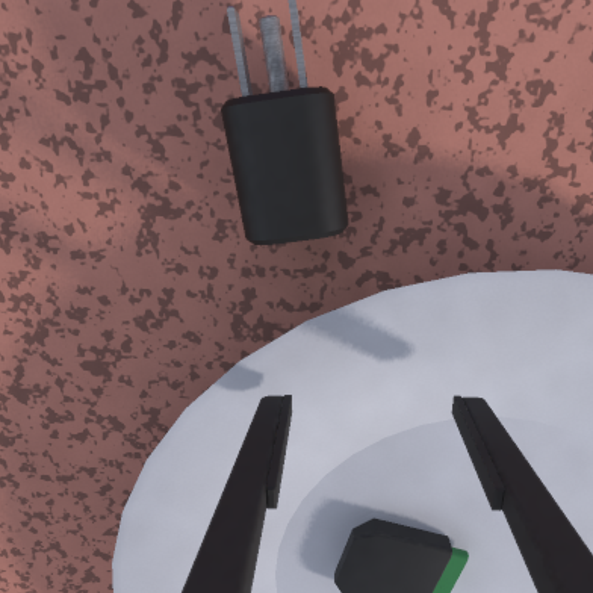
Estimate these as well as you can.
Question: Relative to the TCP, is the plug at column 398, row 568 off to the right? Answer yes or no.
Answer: Yes.

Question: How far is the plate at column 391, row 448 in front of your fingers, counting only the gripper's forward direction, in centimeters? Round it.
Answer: 2 centimeters.

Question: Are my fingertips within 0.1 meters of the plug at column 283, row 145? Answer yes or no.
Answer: Yes.

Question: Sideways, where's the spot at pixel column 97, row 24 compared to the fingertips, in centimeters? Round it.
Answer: Left by 7 centimeters.

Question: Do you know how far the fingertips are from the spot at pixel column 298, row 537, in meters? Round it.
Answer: 0.07 meters.

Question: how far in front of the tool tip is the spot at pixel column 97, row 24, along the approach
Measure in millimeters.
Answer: 23 millimeters.

